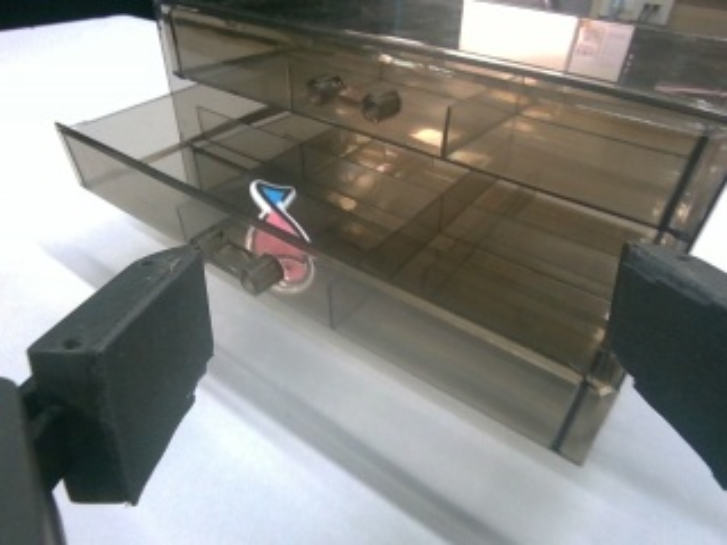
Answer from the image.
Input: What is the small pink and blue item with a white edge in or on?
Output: The open see-through drawer
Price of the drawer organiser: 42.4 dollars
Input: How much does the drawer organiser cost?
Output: The drawer organiser costs 42.4 dollars.
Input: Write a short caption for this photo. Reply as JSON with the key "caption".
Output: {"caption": "A smoky see-through drawer unit with one drawer pulled open, seen between two dark gripper fingers"}
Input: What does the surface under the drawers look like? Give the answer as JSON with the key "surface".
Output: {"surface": "plain white"}
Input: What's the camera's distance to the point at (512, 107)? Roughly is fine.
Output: 15 cm
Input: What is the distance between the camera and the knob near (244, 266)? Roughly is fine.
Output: 15 cm
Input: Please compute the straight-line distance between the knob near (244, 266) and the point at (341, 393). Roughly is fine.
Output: 6 cm
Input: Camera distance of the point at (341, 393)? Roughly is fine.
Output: 18 cm
